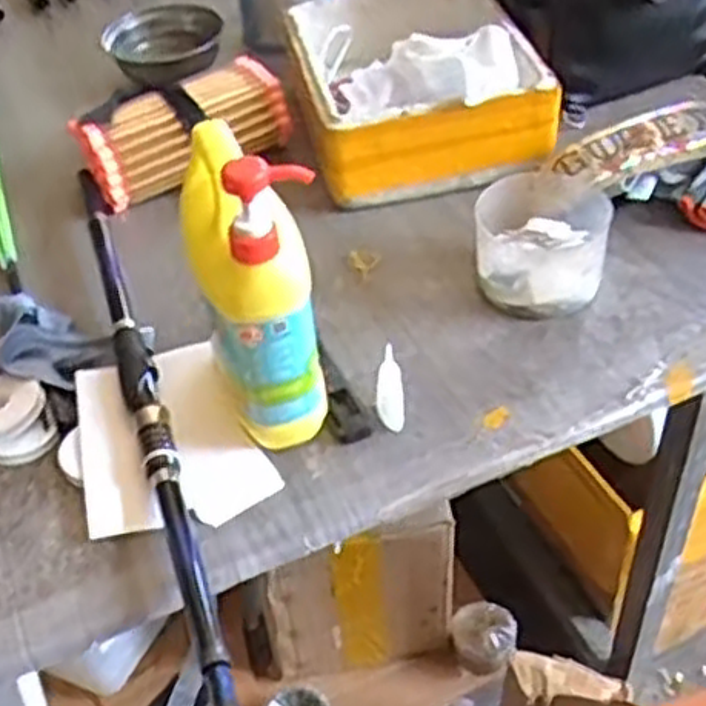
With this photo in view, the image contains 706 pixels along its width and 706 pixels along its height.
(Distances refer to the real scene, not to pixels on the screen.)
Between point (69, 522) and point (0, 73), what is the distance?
77.6 cm

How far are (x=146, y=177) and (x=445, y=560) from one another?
58.8 cm

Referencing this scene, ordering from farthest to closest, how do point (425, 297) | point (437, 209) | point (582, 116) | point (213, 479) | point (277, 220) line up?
point (582, 116)
point (437, 209)
point (425, 297)
point (213, 479)
point (277, 220)

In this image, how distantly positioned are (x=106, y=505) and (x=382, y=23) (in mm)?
667

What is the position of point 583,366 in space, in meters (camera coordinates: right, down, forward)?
(0.192, 0.012, 0.805)

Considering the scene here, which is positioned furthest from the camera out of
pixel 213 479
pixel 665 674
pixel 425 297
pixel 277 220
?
pixel 665 674

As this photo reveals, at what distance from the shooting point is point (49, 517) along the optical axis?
2.383 ft

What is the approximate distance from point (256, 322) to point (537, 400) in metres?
0.262

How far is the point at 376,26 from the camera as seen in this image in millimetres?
1119

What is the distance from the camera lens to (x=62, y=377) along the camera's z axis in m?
0.824

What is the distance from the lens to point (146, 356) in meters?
0.815

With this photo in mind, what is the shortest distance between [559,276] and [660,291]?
0.334ft

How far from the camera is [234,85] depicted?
3.473ft

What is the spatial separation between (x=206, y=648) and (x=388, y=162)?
1.800ft

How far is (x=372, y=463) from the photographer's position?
2.422ft

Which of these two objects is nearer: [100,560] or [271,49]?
[100,560]

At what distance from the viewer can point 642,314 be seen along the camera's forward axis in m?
0.848

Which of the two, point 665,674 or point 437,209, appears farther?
point 665,674

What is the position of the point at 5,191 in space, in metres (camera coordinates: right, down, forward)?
(-0.376, -0.174, 1.046)

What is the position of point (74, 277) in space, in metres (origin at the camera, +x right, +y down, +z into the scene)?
(-0.271, -0.073, 0.940)

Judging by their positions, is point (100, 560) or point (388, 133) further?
point (388, 133)

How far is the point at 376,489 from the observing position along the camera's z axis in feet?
2.361

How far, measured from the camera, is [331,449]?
0.754 metres
